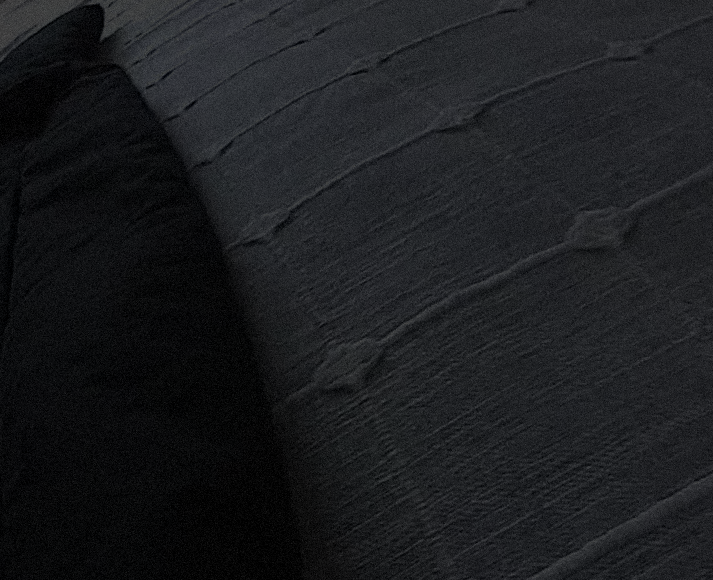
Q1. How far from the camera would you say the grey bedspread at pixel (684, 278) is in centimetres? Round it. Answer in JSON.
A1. {"answer_cm": 15}

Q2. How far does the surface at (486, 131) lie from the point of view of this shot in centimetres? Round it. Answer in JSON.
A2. {"answer_cm": 21}

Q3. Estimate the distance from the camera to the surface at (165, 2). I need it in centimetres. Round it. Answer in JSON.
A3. {"answer_cm": 51}

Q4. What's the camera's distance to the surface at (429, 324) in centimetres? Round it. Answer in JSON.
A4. {"answer_cm": 16}

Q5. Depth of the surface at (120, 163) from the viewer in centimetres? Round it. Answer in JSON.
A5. {"answer_cm": 26}

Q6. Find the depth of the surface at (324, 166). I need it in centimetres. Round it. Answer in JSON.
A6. {"answer_cm": 23}

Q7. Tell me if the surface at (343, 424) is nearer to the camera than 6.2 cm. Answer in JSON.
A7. {"answer": false}

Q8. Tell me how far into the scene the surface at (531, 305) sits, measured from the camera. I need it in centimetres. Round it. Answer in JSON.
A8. {"answer_cm": 16}

